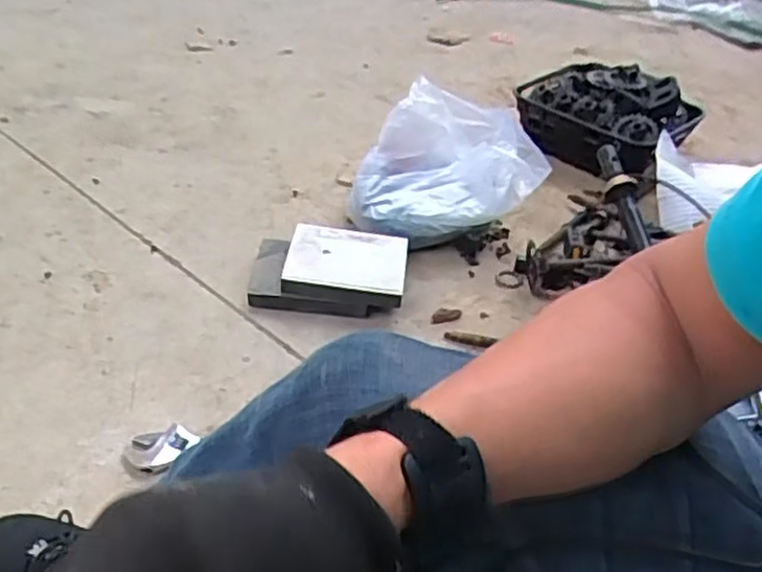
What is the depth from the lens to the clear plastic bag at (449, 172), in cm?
124.9
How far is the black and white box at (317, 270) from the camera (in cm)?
113.4
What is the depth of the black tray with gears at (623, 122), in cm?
145.0
